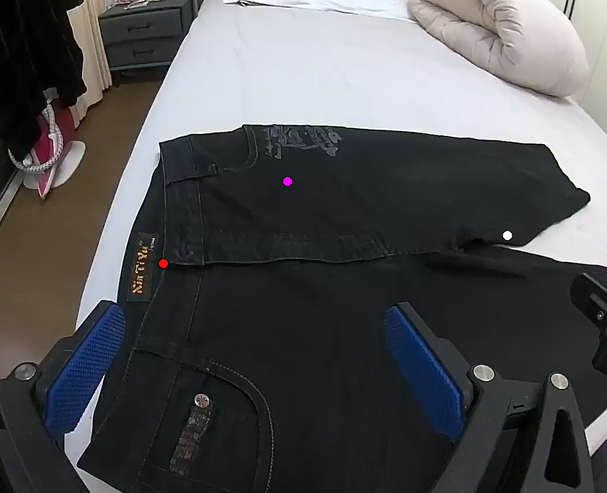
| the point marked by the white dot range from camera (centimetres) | 37 |
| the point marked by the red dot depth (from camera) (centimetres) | 27 |
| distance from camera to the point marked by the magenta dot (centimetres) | 36 |
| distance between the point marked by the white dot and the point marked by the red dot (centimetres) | 41 |
